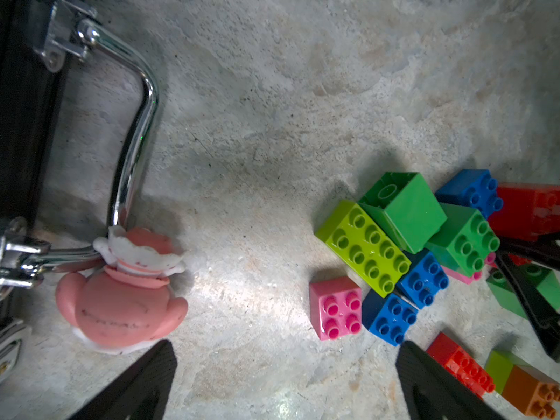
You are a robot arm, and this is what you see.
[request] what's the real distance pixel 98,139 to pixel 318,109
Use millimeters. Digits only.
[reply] 126
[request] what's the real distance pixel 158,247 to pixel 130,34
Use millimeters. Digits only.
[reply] 103
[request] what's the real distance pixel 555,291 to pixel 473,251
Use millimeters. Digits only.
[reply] 100
